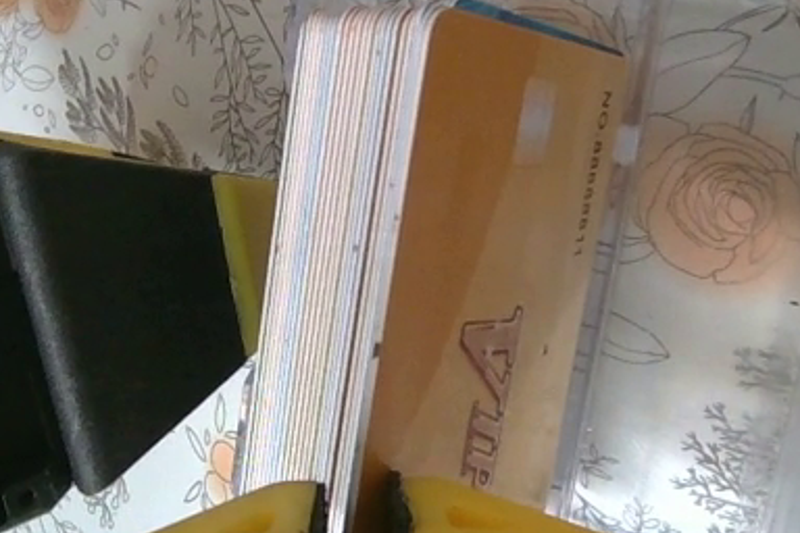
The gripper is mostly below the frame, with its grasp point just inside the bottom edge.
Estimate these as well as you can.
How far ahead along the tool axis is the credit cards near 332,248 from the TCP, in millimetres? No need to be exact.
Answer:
13mm.
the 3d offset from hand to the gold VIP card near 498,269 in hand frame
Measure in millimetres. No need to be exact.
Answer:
Approximately 19mm right, 19mm up and 23mm forward.
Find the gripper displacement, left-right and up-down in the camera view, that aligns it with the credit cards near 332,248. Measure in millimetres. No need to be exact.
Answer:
Translate 3mm left and 28mm up.
